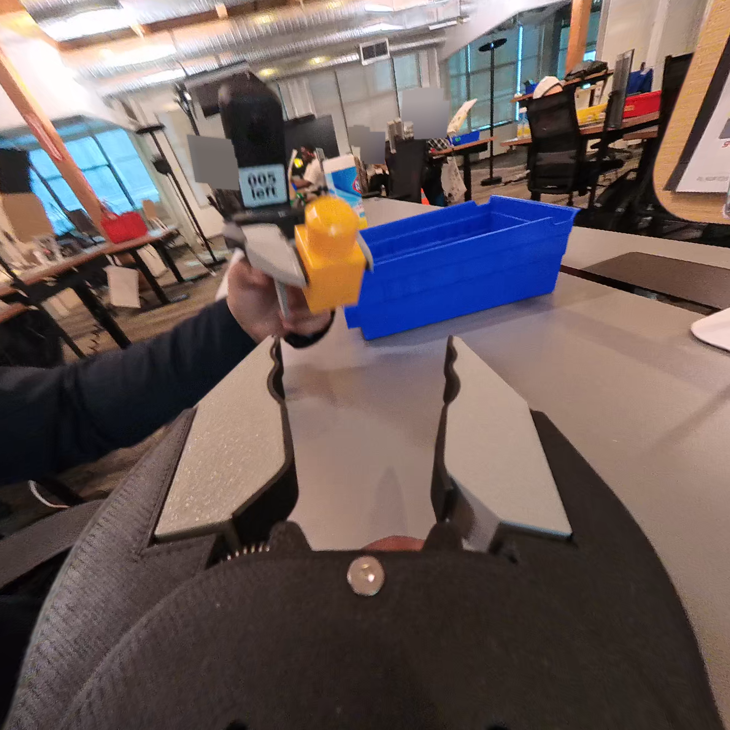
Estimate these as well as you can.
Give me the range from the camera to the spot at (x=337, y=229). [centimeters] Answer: around 15.0 cm
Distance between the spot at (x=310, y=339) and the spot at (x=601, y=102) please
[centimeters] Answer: around 588.0 cm
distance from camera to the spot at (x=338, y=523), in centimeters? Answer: around 21.8 cm
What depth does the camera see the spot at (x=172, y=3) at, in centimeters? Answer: around 303.8 cm
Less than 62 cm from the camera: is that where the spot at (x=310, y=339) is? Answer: yes
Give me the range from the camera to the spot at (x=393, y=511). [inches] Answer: around 8.5 in
